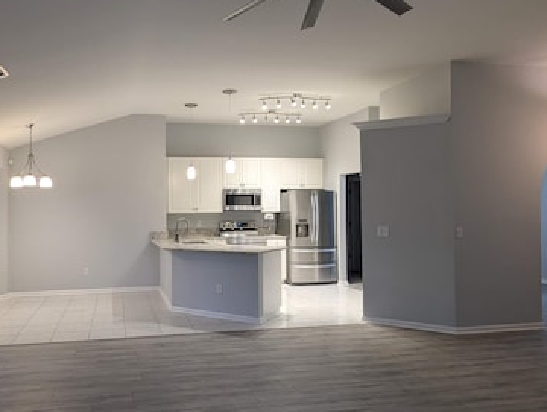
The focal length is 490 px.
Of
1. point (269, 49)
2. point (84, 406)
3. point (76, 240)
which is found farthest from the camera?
point (76, 240)

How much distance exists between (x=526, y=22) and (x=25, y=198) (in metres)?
6.89

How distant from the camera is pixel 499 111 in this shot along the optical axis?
5.57 meters

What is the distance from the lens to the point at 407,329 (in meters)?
5.65

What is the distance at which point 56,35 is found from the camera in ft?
11.4

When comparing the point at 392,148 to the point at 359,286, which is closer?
the point at 392,148

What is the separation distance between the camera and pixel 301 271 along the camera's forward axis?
336 inches

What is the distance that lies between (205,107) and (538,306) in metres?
4.91

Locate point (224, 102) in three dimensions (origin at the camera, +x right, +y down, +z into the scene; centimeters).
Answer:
(-73, -149, 703)

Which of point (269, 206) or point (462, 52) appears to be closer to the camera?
point (462, 52)

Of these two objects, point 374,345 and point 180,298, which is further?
point 180,298

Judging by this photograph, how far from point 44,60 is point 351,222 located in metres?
6.17

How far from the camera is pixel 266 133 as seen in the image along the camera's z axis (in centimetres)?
925

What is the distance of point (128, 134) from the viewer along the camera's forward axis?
25.7 feet

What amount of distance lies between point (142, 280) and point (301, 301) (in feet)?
8.68

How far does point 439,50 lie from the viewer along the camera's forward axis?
501cm

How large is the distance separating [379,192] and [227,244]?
2.01 meters

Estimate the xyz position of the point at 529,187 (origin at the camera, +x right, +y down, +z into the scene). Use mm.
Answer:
(2712, -201, 5706)

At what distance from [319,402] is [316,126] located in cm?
664

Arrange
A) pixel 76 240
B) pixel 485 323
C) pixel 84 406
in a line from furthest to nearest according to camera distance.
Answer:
pixel 76 240 → pixel 485 323 → pixel 84 406

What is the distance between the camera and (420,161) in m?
5.60

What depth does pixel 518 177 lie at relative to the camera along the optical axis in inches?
223

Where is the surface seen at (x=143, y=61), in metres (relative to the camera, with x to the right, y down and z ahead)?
(-1.31, -1.45, 4.78)
